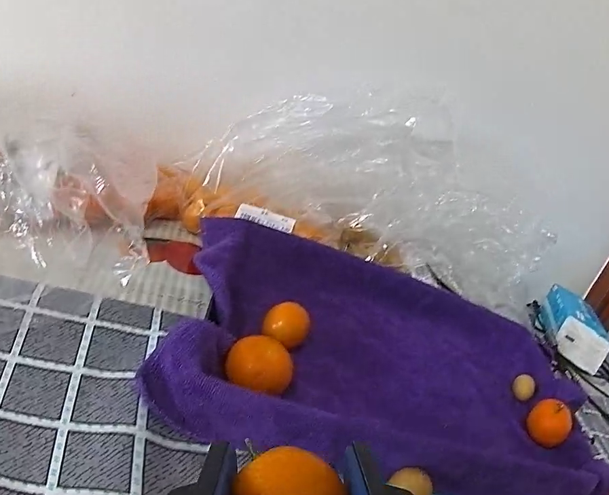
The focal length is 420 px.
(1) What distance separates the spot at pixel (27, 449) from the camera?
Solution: The camera is 15.4cm from the spot at pixel (27, 449).
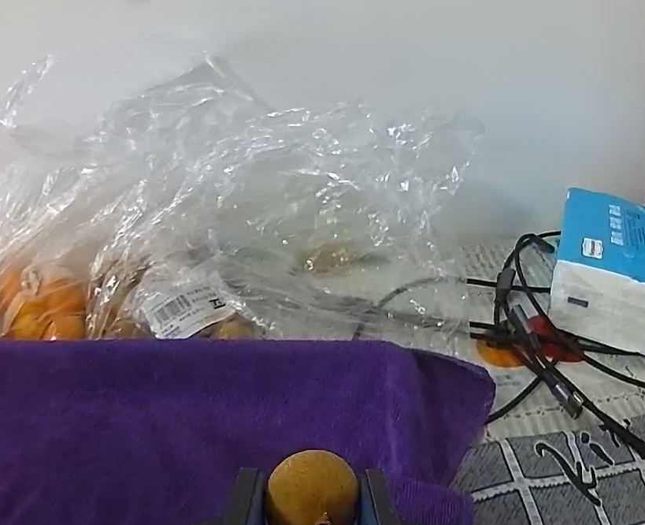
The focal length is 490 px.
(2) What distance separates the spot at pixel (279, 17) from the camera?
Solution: The camera is 33.0cm from the spot at pixel (279, 17).
